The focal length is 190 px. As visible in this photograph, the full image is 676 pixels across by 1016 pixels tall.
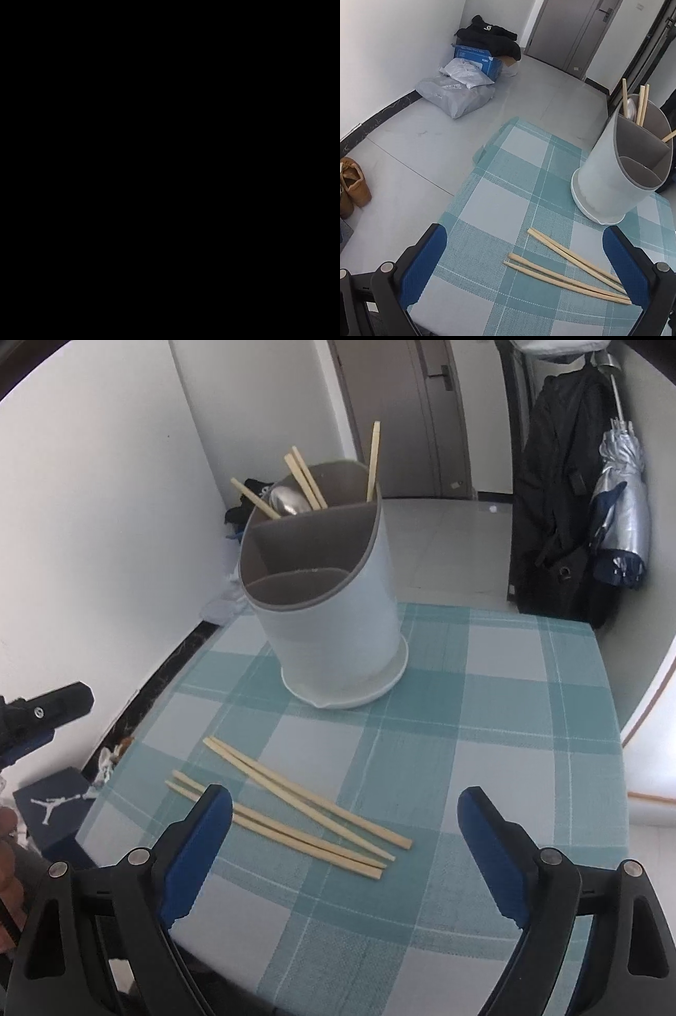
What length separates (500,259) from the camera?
19.6 centimetres

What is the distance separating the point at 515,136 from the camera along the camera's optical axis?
344 mm

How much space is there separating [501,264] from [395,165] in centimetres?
71.3

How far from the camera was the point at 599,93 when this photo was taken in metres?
2.055

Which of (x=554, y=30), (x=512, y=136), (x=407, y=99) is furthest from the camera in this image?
(x=554, y=30)

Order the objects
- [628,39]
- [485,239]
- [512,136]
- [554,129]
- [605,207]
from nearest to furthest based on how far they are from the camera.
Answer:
[485,239] → [605,207] → [512,136] → [554,129] → [628,39]

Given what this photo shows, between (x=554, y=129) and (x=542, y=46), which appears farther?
(x=542, y=46)

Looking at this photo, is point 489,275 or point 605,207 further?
point 605,207

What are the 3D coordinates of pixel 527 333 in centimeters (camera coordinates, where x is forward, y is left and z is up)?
(14.2, -1.6, -17.3)

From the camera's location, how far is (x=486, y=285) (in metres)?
0.172

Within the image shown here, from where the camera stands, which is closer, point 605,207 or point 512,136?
point 605,207

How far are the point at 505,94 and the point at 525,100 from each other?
15.3 cm

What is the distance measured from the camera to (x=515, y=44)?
1.212 m

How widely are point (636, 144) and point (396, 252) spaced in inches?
27.38

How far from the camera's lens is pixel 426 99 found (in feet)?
3.432

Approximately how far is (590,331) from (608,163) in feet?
0.701

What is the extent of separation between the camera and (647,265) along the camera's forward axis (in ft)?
0.194

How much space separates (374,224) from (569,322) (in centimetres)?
67.0

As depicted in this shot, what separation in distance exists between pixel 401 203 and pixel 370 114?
0.509 m

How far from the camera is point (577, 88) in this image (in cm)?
190.2

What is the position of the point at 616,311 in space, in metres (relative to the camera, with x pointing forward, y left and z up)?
(0.169, -0.143, -0.194)

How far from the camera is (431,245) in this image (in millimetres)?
89

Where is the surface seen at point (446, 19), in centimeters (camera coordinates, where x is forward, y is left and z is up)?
(81.2, 37.4, 86.1)
